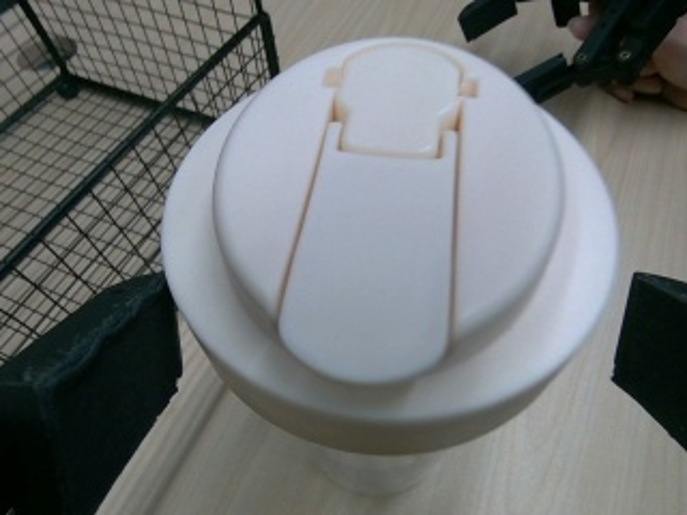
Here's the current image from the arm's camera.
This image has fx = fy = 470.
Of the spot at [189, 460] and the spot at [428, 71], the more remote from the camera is the spot at [189, 460].
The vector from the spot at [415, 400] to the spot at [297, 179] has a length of 1.6 inches.
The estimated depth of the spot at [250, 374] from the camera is 2.9 inches.
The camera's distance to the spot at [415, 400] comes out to 2.7 inches.
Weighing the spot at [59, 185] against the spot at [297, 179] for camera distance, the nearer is the spot at [297, 179].
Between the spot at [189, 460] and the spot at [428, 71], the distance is 8.2 inches.
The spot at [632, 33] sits 10.0 inches from the camera.
